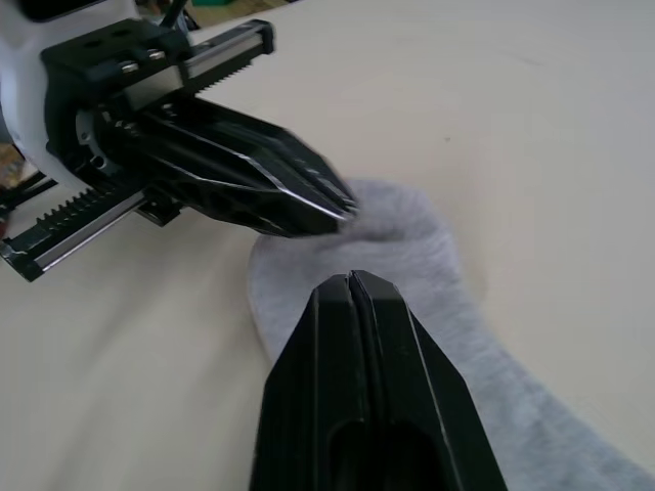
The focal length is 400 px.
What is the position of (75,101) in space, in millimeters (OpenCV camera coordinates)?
(-78, -43, 122)

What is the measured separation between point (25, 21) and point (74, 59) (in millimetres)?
21

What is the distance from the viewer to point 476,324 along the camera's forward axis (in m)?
0.137

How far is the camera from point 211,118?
130 mm

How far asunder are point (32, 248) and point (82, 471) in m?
0.081

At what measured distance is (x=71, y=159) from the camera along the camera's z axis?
13.3 cm

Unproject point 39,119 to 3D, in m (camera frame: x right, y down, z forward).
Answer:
(-0.093, -0.039, 0.128)

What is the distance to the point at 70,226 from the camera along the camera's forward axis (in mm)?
119

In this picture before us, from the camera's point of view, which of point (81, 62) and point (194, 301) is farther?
point (194, 301)

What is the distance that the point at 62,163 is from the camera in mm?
134

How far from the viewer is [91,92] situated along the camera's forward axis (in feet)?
0.374

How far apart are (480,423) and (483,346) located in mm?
77

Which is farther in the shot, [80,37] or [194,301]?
[194,301]

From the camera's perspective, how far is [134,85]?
0.121m

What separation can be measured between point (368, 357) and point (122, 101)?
0.107 m

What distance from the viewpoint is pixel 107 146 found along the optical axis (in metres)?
0.133

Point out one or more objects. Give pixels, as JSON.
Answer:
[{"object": "socks", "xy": [410, 247]}]

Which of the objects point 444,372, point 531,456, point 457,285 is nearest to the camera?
point 444,372
